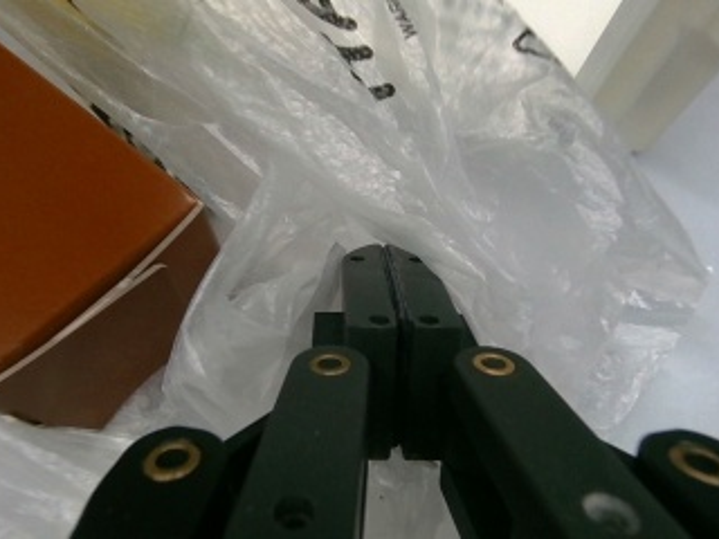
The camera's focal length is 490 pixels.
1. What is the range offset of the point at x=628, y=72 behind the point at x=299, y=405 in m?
0.064 metres
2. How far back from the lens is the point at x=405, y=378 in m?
0.077 metres
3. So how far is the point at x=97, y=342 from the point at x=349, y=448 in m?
0.069 metres
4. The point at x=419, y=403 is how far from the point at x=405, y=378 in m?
0.004 metres
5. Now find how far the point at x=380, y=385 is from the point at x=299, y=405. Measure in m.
0.018 metres
